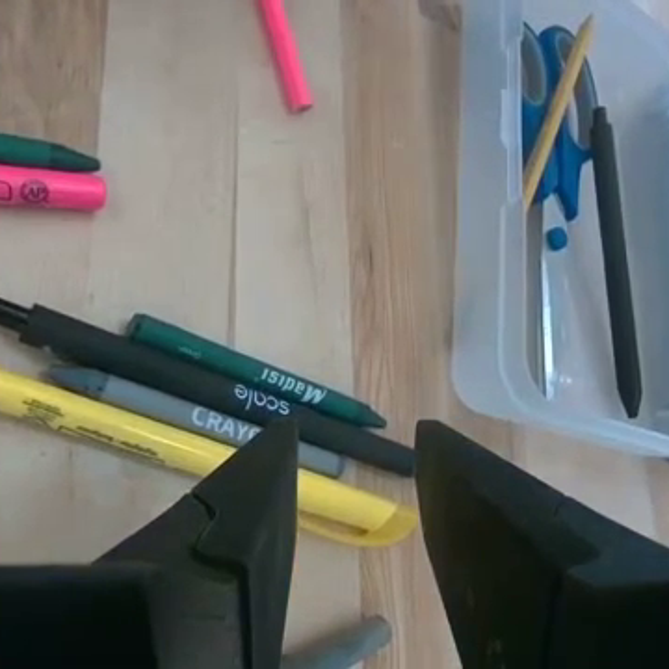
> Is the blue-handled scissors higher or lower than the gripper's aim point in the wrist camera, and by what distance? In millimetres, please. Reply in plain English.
Target offset 86 mm up.
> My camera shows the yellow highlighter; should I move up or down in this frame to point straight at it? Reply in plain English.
Down, in its own frame.
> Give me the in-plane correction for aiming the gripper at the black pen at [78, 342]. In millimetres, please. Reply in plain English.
Move the gripper 65 mm to the left and 3 mm up.
